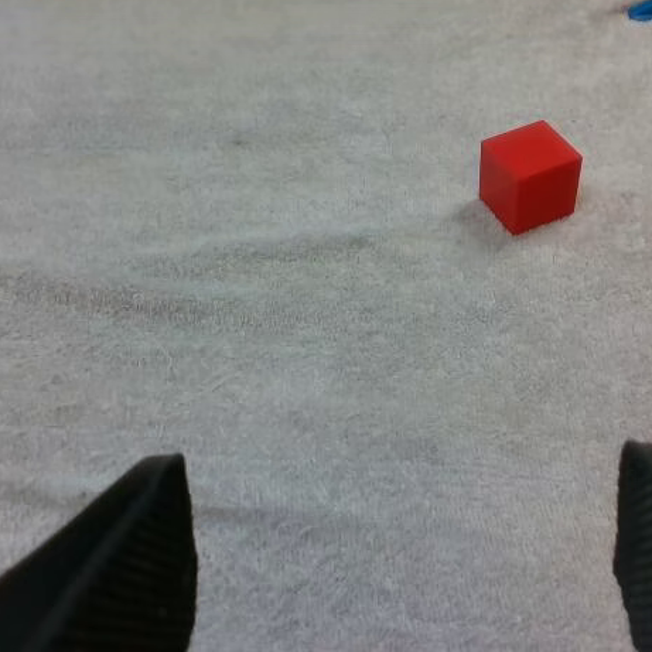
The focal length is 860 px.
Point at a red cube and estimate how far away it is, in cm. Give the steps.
Pixel: (528, 164)
Endpoints: (479, 195), (580, 157)
Size in pixels = √((580 - 479)² + (195 - 157)²) = 108 px
Physical size ≈ 6.1 cm
Depth = focal length · physical size / size in pixels = 860 · 6.1 / 108 = 48.6 cm
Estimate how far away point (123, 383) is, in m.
0.418
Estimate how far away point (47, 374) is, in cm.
42.4
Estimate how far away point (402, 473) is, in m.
0.375
